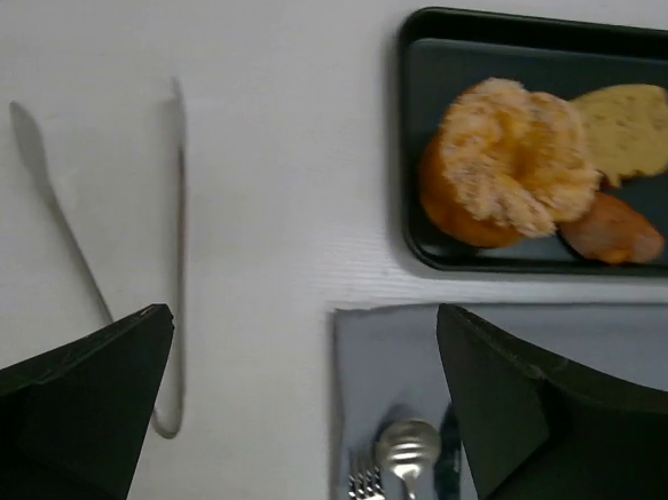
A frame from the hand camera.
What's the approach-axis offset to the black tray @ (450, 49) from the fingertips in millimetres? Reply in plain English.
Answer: Estimated 340 millimetres.
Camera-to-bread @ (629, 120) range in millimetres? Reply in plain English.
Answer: That's 400 millimetres.
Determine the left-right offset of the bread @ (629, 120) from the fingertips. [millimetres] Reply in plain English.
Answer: Best guess: 287 millimetres to the right.
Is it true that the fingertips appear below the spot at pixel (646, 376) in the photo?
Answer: No.
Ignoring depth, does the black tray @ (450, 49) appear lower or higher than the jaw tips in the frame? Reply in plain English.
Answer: In the frame, the black tray @ (450, 49) appears higher than the jaw tips.
